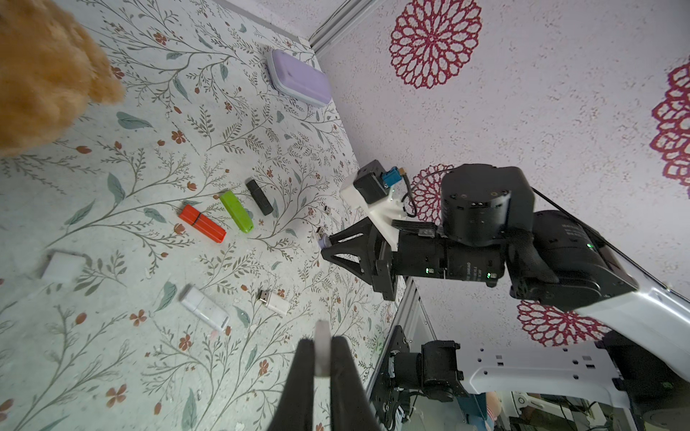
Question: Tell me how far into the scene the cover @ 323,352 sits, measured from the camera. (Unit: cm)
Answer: Seen from the camera, the cover @ 323,352 lies at a depth of 8.3 cm.

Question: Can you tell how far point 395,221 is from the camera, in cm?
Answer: The estimated depth of point 395,221 from the camera is 25.9 cm.

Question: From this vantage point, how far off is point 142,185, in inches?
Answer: Measured from the camera, point 142,185 is 9.7 in away.

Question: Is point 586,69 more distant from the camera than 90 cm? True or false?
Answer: false

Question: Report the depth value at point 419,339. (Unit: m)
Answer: The depth of point 419,339 is 0.686 m.

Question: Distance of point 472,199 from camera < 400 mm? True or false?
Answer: true

